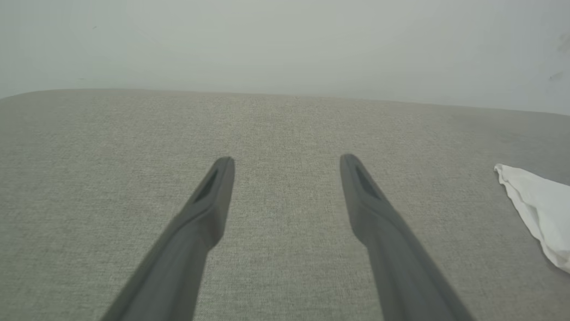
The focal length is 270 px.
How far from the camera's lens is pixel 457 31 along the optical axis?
52.8 centimetres

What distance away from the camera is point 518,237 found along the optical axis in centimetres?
22.6

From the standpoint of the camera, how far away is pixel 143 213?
0.746ft

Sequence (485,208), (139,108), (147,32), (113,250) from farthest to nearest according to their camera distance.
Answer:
1. (147,32)
2. (139,108)
3. (485,208)
4. (113,250)

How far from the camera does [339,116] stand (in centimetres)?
37.6

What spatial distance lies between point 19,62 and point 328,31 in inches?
25.62

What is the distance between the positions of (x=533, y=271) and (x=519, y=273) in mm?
15

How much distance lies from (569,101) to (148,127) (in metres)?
0.99

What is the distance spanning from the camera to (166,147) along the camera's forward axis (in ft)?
0.96

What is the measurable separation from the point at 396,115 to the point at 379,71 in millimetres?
237

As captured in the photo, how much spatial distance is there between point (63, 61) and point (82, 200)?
0.49m

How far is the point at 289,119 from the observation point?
1.173 feet

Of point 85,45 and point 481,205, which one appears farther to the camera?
point 85,45

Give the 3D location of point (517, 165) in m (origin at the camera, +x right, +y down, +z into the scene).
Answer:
(0.283, 0.007, 0.305)

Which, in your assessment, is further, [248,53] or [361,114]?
[248,53]

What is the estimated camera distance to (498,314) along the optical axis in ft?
0.59

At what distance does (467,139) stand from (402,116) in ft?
0.30

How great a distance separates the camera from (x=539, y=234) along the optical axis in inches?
9.04

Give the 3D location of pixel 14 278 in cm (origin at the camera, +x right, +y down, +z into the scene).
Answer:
(-18.3, 8.0, 18.3)

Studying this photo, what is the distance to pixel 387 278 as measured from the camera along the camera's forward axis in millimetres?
64

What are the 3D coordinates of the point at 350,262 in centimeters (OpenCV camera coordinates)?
(4.9, 7.7, 20.2)

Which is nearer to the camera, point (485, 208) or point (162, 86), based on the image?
point (485, 208)

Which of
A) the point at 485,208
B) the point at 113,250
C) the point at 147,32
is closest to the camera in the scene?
the point at 113,250
